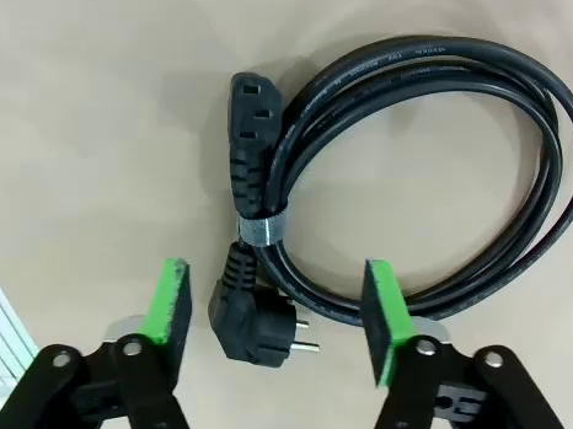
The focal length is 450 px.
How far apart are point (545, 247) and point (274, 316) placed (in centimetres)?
13.6

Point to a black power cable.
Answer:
[440,166]

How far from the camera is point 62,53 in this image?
152 millimetres

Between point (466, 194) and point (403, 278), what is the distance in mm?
54

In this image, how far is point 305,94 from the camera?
0.501 ft

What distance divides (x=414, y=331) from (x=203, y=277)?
12.6 centimetres

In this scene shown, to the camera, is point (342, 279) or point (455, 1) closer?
point (455, 1)

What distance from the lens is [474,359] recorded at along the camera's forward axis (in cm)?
10.2

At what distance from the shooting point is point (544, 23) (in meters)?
0.152

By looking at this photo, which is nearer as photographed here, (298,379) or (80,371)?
(80,371)

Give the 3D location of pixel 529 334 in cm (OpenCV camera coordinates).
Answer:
(16.2, 7.9, 25.7)

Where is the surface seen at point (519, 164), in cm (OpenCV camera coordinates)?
(11.0, -2.3, 18.8)

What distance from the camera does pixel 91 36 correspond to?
15.0 cm

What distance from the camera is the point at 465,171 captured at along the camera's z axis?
0.621ft

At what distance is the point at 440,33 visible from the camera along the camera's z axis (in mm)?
156

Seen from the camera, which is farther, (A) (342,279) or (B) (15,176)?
(A) (342,279)

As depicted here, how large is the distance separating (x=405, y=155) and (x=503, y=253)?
3.07 inches

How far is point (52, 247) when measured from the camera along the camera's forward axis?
0.666 ft
